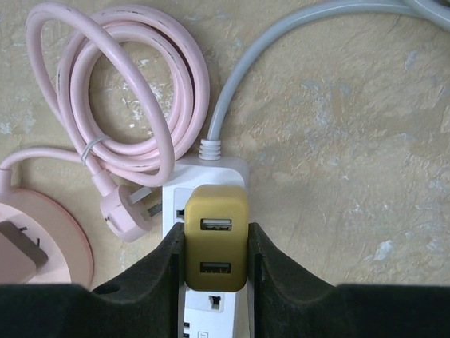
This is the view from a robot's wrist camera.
Question: Measuring in pixels up from the bottom edge of the photo, is the yellow plug at a lesser height than the white power strip? Format: JSON
Answer: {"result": "no"}

Question: If a depth cutoff kept only the closer of the yellow plug and the white power strip, would the yellow plug be kept? Format: JSON
Answer: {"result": "yes"}

Question: Sliding a ruler held flat across the picture from its top edge downward, which of the white power strip or the yellow plug does the ruler reach first? Format: JSON
Answer: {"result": "the yellow plug"}

